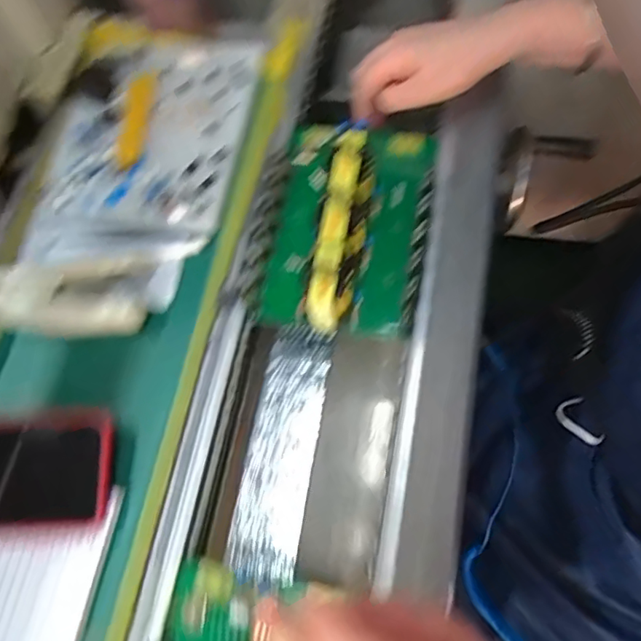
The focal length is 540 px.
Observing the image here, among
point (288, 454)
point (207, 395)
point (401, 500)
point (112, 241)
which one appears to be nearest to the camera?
point (401, 500)

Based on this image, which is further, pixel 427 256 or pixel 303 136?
pixel 303 136

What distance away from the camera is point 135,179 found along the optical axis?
0.441 m

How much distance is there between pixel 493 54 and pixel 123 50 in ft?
1.056

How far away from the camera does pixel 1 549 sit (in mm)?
337

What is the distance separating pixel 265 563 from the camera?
1.426 feet

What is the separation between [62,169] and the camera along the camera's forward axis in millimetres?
452

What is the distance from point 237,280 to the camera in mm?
404

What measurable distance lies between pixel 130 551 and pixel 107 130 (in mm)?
341

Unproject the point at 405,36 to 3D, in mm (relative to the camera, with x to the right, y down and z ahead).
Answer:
(64, -217, 421)

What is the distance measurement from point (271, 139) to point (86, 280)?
18.8cm

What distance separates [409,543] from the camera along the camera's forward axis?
332 millimetres

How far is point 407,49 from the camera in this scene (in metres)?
0.415

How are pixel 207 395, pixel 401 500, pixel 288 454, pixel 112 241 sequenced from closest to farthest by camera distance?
pixel 401 500
pixel 207 395
pixel 112 241
pixel 288 454

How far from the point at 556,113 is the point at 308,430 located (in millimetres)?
491

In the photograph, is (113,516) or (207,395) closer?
(113,516)

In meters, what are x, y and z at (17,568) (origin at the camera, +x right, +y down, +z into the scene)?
(-0.192, 0.157, 0.335)

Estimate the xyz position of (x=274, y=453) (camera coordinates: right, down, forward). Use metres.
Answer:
(-0.041, 0.118, 0.475)

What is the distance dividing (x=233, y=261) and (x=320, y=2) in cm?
28.4

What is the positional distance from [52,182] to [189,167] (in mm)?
115

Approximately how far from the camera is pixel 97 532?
1.126 feet

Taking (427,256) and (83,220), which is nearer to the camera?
(427,256)

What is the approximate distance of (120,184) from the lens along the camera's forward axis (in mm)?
442
